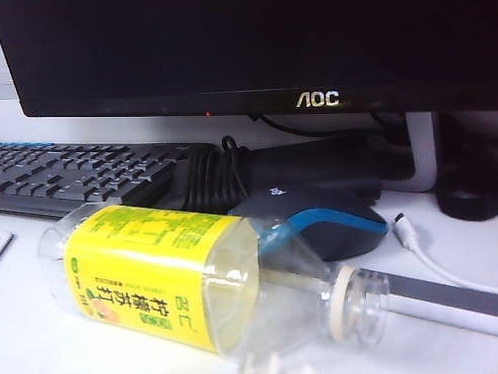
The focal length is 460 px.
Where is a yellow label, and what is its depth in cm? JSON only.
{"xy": [133, 260], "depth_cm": 21.5}
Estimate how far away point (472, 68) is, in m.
0.209
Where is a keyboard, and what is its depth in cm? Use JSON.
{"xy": [35, 178], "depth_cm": 41.9}
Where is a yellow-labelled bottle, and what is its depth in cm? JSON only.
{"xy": [232, 285], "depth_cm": 19.5}
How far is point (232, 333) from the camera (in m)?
0.205
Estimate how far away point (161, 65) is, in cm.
30.1
